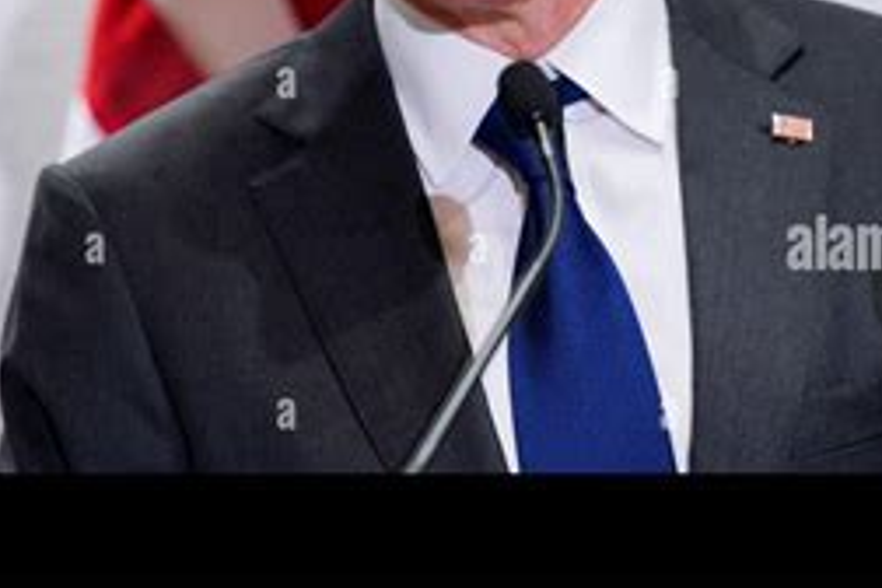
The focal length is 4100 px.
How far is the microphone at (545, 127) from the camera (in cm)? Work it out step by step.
Edge pixels: (527, 61), (423, 471)
Physical size parallel to the image plane ≈ 16.4 cm
Apparent size = √((527 - 423)² + (471 - 61)²) = 423 px
Depth = focal length × physical size / apparent size = 4100 × 16.4 / 423 = 159.0 cm
